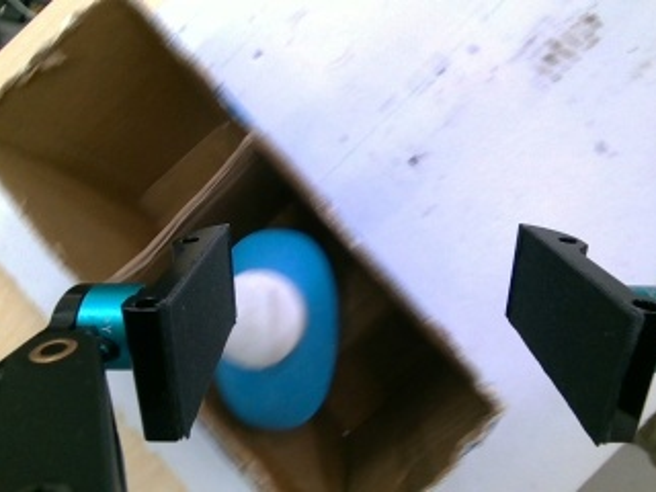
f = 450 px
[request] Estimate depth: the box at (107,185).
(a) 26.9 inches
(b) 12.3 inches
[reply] b
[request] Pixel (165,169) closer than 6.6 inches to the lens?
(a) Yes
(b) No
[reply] b
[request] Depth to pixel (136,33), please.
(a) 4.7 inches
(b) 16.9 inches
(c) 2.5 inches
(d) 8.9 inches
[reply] d
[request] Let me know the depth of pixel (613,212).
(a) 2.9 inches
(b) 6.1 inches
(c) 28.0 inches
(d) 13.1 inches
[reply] d
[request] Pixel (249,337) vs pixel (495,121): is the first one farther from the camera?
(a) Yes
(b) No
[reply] b
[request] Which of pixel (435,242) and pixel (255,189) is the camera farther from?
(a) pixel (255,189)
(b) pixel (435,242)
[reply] b
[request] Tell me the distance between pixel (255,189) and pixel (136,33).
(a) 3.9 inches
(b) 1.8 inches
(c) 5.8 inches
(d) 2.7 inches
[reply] a
